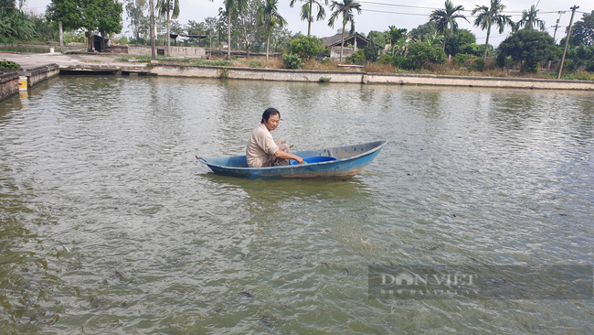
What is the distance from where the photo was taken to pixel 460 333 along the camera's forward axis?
323cm

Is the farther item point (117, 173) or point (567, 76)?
point (567, 76)

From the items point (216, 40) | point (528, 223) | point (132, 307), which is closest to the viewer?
point (132, 307)

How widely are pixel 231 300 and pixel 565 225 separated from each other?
197 inches

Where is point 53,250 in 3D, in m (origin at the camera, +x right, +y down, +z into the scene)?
(-2.76, 0.94, 4.22)

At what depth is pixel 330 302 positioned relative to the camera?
11.7 feet

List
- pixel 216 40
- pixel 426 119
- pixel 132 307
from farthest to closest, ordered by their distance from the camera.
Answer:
pixel 216 40, pixel 426 119, pixel 132 307

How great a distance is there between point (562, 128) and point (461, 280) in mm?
13052

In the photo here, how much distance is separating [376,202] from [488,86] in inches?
1197

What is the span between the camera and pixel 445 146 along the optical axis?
10.2 m

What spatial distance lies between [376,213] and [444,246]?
1182 mm

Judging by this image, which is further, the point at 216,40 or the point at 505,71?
the point at 216,40

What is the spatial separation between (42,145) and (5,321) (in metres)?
6.29

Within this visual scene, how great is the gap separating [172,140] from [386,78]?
949 inches

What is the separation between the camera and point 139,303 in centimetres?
342

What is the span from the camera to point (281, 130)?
11.4m

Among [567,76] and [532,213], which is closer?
[532,213]

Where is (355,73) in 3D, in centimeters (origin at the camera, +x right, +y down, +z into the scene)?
(467, -742, 2947)

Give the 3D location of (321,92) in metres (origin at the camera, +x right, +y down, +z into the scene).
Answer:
(1.46, -4.50, 22.47)

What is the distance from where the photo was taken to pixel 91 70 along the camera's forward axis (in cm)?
2414

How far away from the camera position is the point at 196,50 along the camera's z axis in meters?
39.1

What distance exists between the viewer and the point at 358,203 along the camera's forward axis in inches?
237

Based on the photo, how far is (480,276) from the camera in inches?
161
